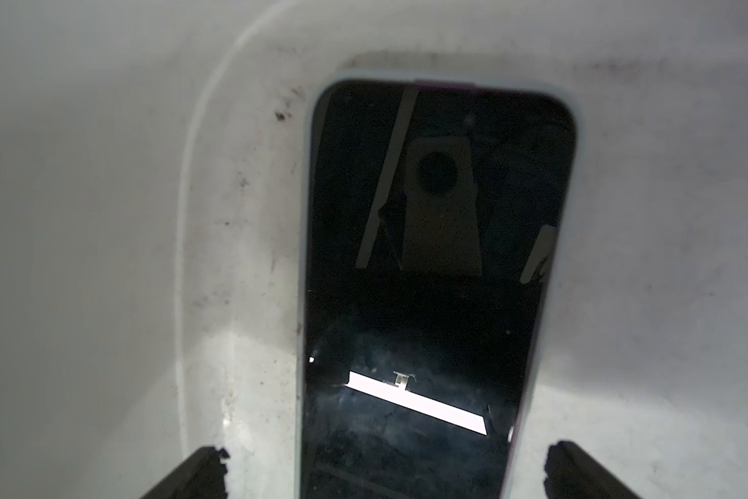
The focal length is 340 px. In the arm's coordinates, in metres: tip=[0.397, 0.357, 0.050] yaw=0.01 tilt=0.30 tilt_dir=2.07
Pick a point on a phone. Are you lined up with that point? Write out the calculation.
Phone: pixel (427, 322)
Spot straight below the gripper: (395, 412)
Error right in the image: about 0.010 m
Error up in the image: about 0.031 m
Image right, in the arm's axes = (cos(yaw), sin(yaw)) = (cos(0.01), sin(0.01)) = (1.000, 0.010)
Image up, in the arm's axes = (-sin(yaw), cos(yaw)) = (-0.010, 1.000)
Move = error right * image right + error up * image up = 0.010 * (1.000, 0.010) + 0.031 * (-0.010, 1.000) = (0.010, 0.031) m
Target = tip + move = (0.397, 0.357) + (0.010, 0.031) = (0.407, 0.388) m
Distance to move = sqrt(0.010^2 + 0.031^2) = 0.033 m
Lined up (within 0.02 m)? 0.033 >= 0.02, so no
